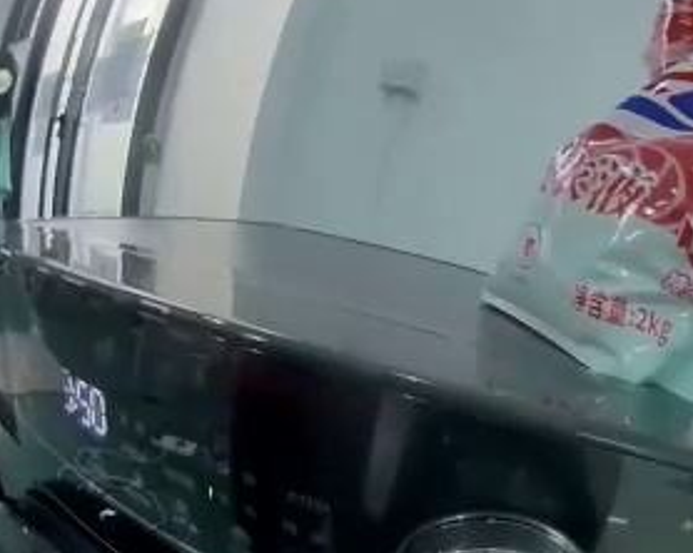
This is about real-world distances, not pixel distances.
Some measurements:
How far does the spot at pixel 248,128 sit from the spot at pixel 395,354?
1670 mm
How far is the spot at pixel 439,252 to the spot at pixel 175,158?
1465 mm
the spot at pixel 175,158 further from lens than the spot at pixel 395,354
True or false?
true
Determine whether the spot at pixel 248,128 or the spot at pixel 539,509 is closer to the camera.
the spot at pixel 539,509
